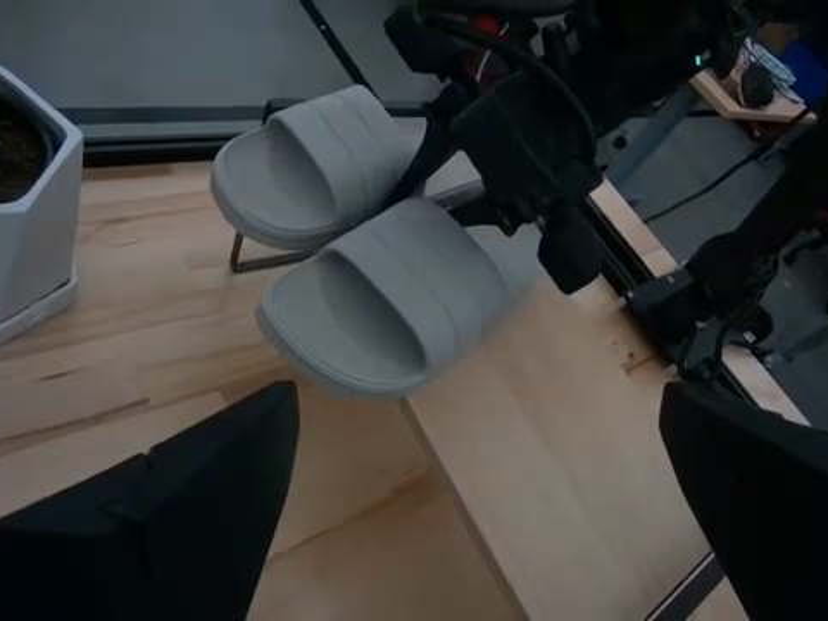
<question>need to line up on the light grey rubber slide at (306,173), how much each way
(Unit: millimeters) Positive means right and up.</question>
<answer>-91, 19</answer>
